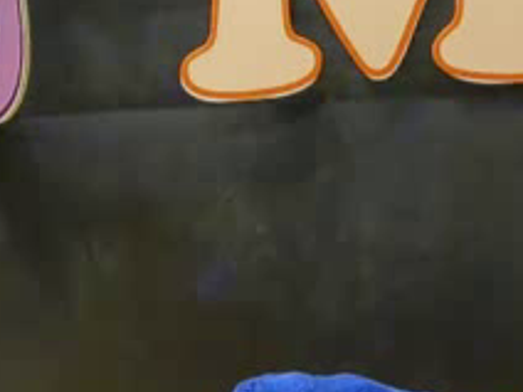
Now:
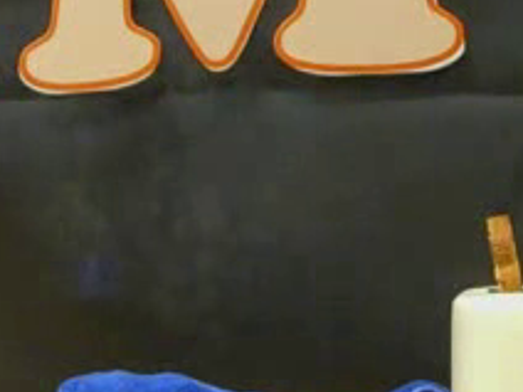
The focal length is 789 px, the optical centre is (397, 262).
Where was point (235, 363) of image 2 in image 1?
[400, 364]
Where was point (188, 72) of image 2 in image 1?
[349, 81]
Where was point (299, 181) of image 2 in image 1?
[462, 186]
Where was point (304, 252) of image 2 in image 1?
[467, 256]
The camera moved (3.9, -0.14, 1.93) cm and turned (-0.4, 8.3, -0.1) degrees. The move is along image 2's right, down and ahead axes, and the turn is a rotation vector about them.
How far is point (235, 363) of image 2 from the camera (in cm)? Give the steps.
Match in image 1: (400, 364)
Lens distortion: too large to triangulate
Depth by eye ≈ 66.2 cm
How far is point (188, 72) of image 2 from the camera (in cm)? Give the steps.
Match in image 1: (349, 81)
Lens distortion: too large to triangulate
Depth by eye ≈ 64.2 cm
